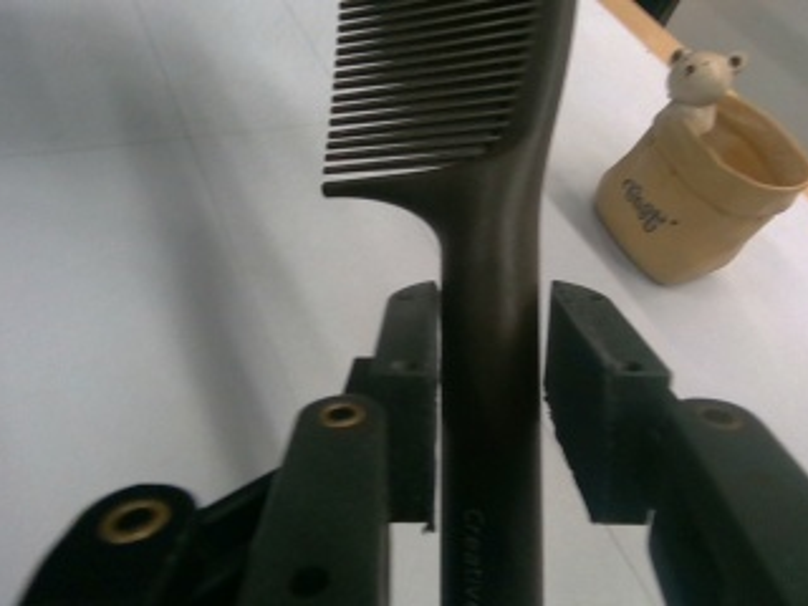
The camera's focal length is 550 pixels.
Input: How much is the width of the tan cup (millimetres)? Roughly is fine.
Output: Looks like 71 mm.
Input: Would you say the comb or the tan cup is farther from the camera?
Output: The tan cup is deeper.
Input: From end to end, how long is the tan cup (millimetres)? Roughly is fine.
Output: 100 mm, roughly.
